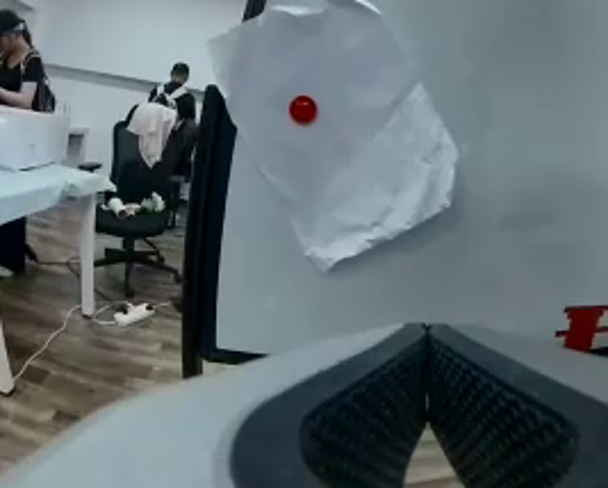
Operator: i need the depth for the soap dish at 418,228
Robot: I can't tell, because I don't see any soap dish.
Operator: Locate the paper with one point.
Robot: 338,140
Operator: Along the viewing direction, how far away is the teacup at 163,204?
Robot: I don't see any teacup in this image.
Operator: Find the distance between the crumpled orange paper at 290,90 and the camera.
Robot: I'd need a view that shows the crumpled orange paper, and this one doesn't.
